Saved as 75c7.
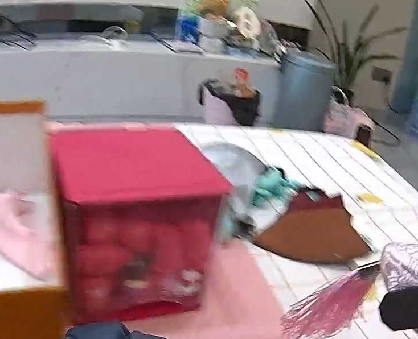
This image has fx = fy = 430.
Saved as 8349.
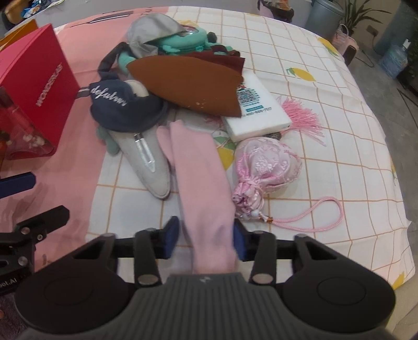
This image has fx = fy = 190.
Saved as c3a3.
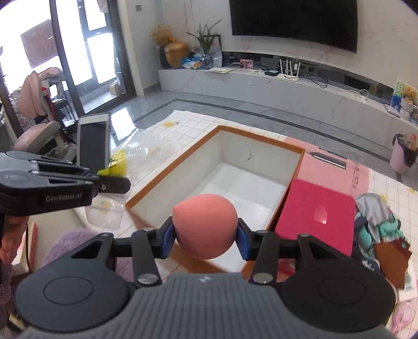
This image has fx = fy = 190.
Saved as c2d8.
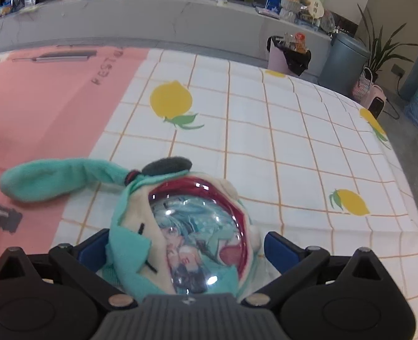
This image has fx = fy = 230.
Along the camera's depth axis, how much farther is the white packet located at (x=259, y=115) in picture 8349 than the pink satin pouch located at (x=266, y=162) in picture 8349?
Looks like 2.9 cm.
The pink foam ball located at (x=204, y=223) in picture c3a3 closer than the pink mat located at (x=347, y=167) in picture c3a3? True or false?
True.
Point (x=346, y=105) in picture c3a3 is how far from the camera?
121.5 cm, roughly.
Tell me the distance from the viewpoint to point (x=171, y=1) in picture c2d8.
Its depth is about 112.5 cm.
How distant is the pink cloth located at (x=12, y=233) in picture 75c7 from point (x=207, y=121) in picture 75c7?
About 136.6 cm, straight-line.
